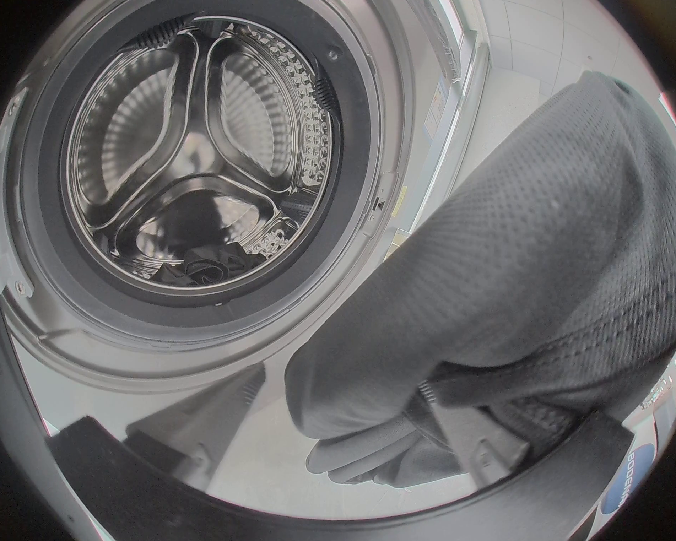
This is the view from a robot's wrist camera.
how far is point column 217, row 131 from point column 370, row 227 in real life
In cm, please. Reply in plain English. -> About 34.1 centimeters, straight-line.
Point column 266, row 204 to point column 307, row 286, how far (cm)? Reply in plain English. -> It's about 31.4 centimeters.
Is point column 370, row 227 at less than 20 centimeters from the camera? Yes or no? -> no
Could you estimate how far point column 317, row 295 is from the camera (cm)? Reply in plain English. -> That's 27.2 centimeters.
